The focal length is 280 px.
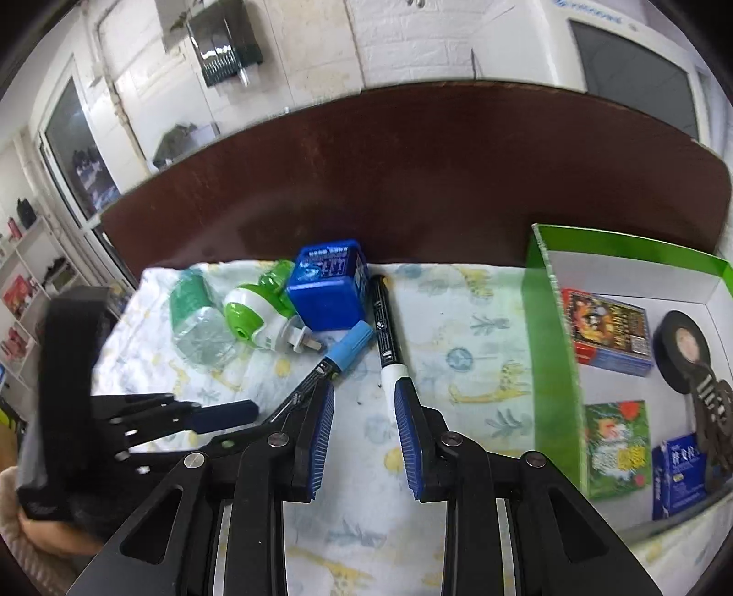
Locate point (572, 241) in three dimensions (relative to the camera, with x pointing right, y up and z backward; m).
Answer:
(0.160, 0.056, -0.170)

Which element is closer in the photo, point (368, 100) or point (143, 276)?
point (368, 100)

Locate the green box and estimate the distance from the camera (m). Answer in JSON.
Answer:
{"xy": [555, 367], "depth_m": 0.127}

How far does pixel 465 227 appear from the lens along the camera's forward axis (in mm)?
205

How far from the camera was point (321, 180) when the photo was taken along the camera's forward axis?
0.205 m

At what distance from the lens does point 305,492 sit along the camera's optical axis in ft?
0.205

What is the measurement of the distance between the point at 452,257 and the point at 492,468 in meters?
0.190

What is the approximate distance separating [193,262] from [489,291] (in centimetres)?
35.3

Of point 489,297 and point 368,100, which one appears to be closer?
point 368,100

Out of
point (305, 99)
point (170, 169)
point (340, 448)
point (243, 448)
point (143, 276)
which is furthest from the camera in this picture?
point (305, 99)

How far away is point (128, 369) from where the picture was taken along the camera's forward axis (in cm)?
27.1

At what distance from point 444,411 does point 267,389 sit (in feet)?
0.450

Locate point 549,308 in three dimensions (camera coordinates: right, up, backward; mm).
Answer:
(110, 3, -142)

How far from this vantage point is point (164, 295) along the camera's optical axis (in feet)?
1.185

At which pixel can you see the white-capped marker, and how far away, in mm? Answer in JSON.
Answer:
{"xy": [387, 335], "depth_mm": 205}

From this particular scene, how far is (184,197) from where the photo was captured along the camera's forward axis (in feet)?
0.799

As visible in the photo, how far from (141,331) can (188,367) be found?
16.0 centimetres

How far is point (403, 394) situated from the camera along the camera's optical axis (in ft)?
0.350

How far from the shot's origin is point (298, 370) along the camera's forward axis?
0.221 metres
